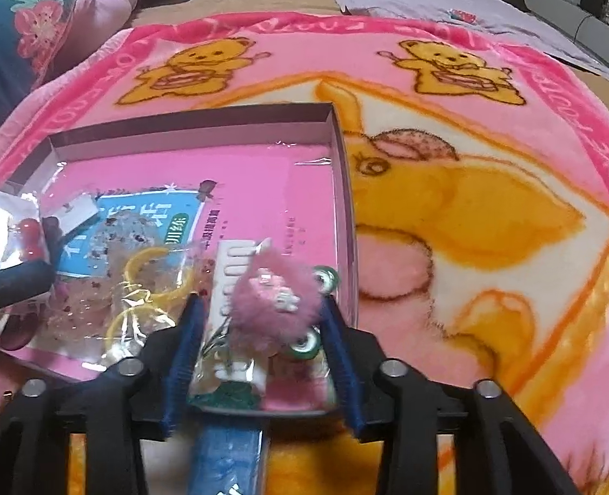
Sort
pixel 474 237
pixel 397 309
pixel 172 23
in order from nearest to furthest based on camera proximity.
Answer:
pixel 397 309 < pixel 474 237 < pixel 172 23

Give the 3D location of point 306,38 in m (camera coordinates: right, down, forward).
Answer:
(0.012, -0.332, 0.455)

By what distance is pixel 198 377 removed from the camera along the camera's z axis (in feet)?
0.40

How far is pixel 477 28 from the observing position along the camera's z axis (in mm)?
521

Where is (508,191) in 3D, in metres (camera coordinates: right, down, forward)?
(0.172, -0.042, 0.236)

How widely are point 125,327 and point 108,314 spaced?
0.02m

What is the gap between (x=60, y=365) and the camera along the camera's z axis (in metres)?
0.15

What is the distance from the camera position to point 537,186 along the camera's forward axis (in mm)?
238

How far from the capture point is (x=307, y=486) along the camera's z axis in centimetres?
12.4

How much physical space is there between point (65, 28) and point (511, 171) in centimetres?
67.9

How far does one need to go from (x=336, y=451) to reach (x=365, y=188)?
17.9 cm

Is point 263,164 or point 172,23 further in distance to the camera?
point 172,23

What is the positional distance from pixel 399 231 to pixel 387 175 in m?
0.06

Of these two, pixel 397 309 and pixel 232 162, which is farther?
pixel 232 162

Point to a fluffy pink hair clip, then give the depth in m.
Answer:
(275,299), 0.107 m

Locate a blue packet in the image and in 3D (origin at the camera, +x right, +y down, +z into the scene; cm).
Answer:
[229, 467], at (-2.7, 9.0, 11.1)

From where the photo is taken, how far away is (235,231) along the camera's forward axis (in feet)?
0.70

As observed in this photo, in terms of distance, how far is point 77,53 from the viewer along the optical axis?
490mm

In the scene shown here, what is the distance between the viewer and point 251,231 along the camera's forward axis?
215 mm
